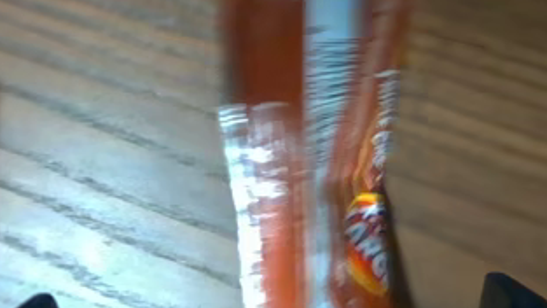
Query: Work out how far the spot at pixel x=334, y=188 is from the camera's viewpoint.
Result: 160 mm
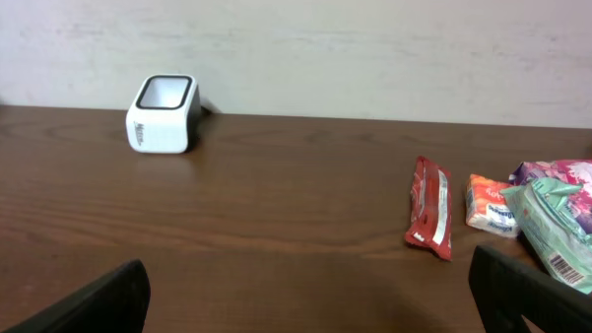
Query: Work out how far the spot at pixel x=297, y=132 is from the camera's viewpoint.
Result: 560 mm
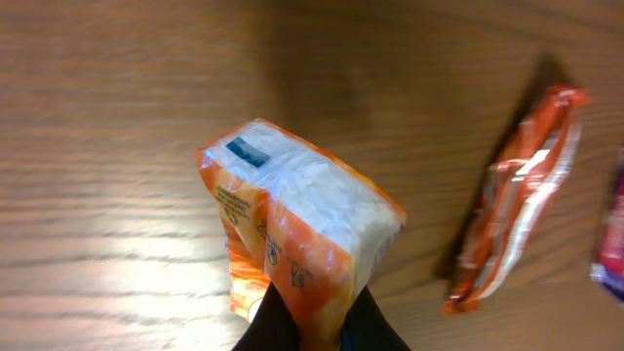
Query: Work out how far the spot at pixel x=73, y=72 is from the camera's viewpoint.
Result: 155 mm
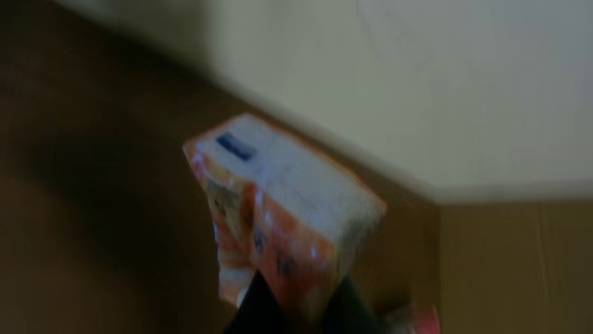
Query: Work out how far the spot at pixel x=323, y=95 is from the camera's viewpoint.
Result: 267 mm
